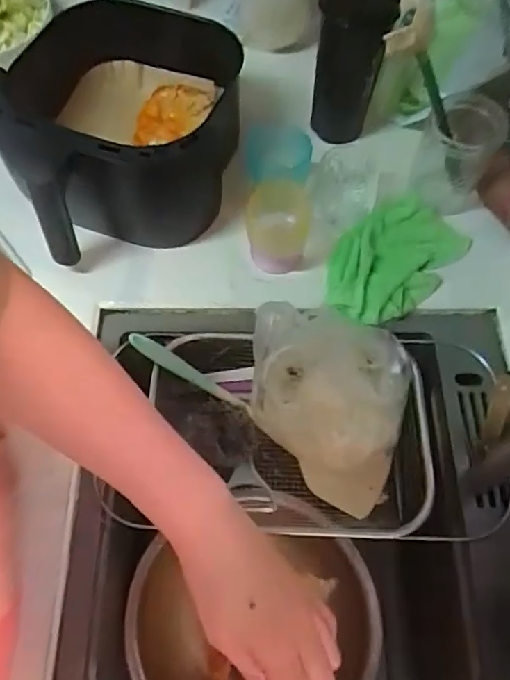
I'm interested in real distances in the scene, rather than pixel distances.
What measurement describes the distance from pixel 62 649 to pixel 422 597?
0.45 m

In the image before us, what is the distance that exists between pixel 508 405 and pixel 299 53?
56.1 centimetres

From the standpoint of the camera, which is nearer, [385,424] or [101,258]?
[385,424]

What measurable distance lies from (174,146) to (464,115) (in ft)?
1.13

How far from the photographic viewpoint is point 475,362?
598 millimetres

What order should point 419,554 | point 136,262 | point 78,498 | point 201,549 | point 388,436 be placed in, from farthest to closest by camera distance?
point 419,554 → point 136,262 → point 388,436 → point 78,498 → point 201,549

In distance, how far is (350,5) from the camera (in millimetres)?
568

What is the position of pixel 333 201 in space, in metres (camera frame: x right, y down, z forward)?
(0.090, -0.160, 0.635)

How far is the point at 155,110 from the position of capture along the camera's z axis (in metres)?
0.70

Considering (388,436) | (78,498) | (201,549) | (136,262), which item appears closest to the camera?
(201,549)

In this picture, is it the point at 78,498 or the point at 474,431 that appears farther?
the point at 474,431

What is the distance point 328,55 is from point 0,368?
508 mm

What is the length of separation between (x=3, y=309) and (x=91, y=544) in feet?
0.97

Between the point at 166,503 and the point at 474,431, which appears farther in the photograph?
the point at 474,431

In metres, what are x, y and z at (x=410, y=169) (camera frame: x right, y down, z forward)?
(0.193, -0.213, 0.686)

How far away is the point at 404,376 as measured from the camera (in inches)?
22.78

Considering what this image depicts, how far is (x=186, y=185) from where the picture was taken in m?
0.57

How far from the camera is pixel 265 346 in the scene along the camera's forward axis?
51.8cm

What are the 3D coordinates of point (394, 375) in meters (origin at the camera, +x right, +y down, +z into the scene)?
(0.144, 0.037, 0.570)

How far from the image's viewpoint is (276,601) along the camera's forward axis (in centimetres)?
33.6

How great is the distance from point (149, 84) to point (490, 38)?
42.7cm

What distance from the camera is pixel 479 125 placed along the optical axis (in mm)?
629

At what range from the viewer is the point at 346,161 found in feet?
2.17
